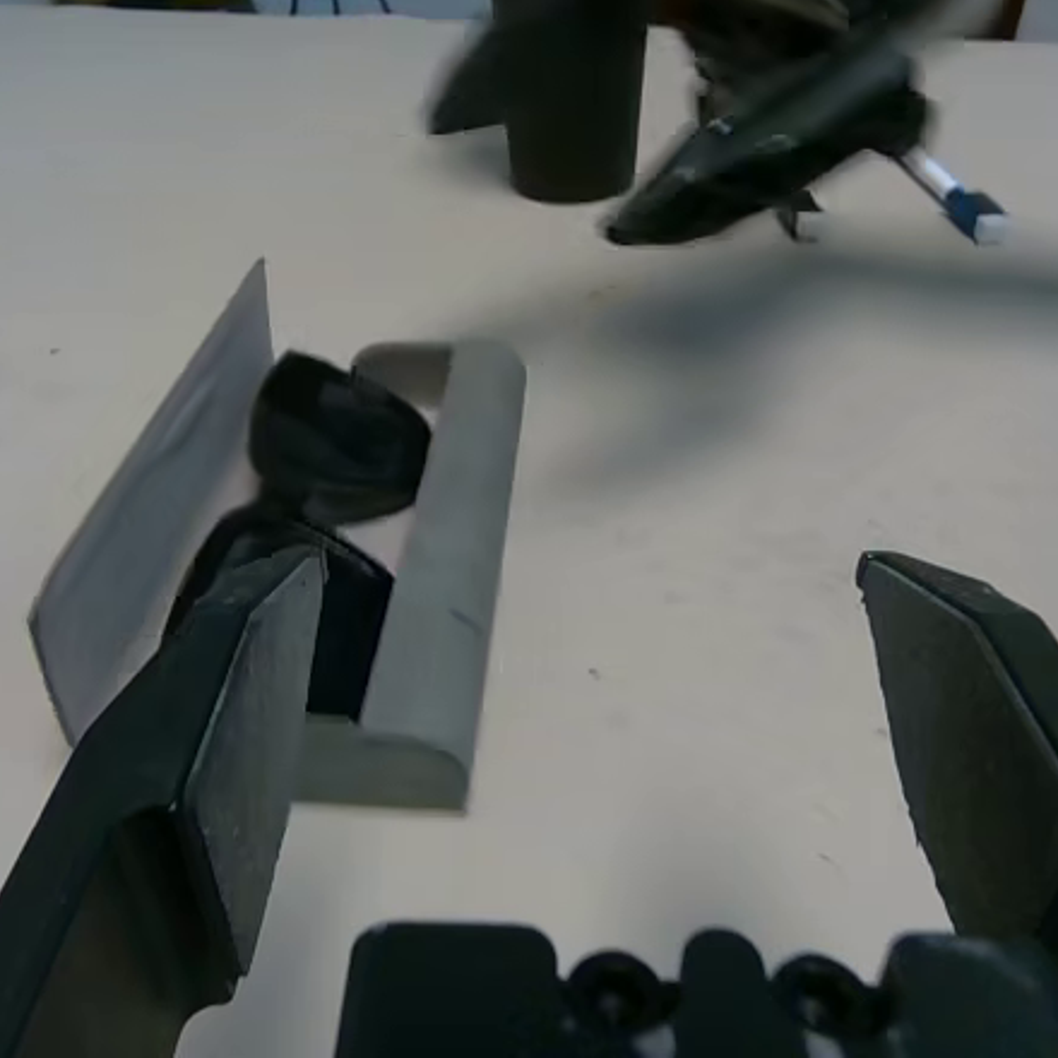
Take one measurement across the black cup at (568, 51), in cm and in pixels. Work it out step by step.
Physical size ≈ 6.1 cm
Edges: (499, 60), (642, 42)
Size in pixels = √((642 − 499)² + (60 − 42)²) = 144 px
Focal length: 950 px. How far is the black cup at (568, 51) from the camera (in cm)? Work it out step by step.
Distance from the camera = focal length × physical size ÷ size in pixels = 950 × 6.1 ÷ 144 = 40.2 cm
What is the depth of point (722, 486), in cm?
26.8
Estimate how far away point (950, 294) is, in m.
0.35
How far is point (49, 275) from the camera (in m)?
0.41
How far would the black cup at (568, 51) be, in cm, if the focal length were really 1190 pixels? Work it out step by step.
Distance from the camera = focal length × physical size ÷ size in pixels = 1190 × 6.1 ÷ 144 = 50.4 cm
